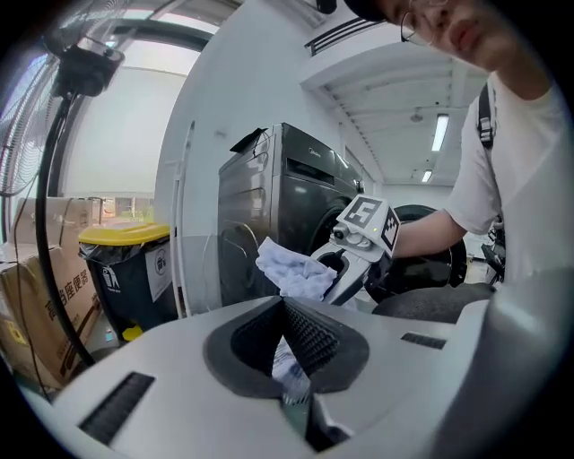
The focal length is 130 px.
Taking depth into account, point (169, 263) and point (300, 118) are 172.4cm apart.
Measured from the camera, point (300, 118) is 126.6cm away.
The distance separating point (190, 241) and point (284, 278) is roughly 58.8cm.
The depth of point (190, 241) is 56.7cm.
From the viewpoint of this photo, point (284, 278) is 17.8cm away.
